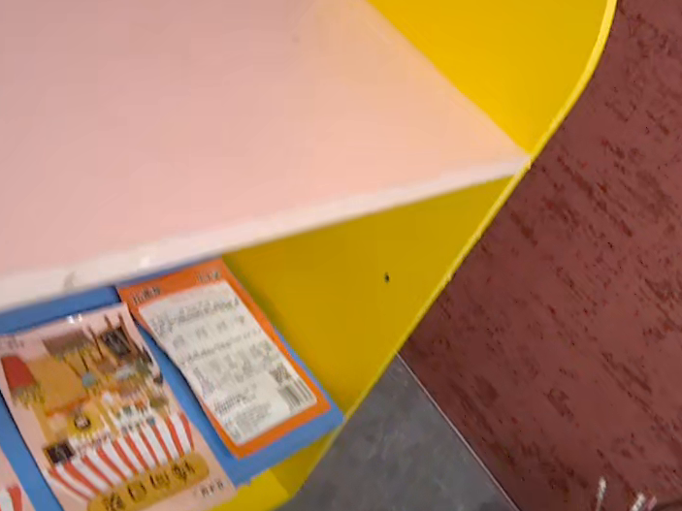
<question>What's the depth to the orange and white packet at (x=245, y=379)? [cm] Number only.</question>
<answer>54.2</answer>
